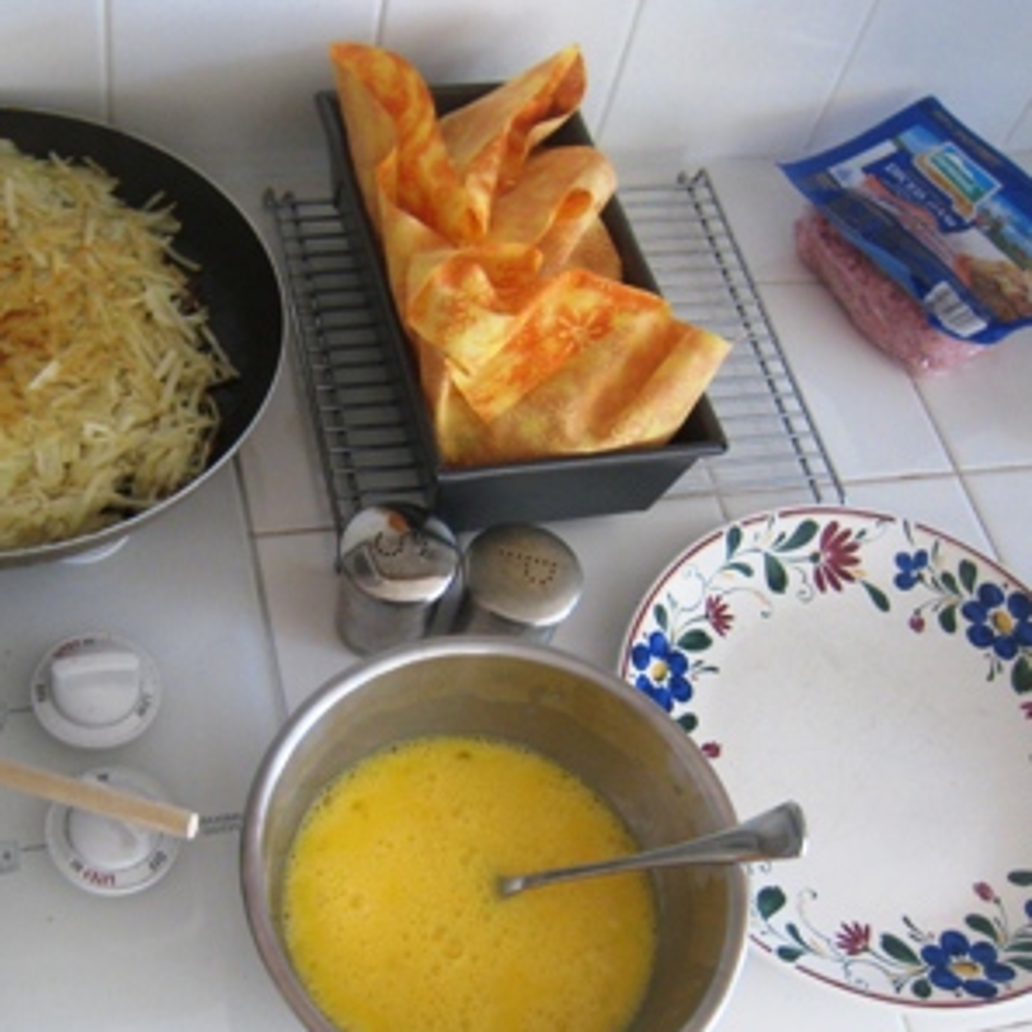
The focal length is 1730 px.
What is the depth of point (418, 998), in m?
0.782
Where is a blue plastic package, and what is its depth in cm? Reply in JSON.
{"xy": [957, 224], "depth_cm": 102.3}
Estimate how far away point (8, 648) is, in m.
0.878
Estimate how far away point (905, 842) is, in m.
0.895
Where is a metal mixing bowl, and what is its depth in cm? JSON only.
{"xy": [582, 748], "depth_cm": 83.1}
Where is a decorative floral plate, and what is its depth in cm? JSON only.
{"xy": [901, 752], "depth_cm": 92.3}
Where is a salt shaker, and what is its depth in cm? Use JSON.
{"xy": [390, 575], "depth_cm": 83.3}
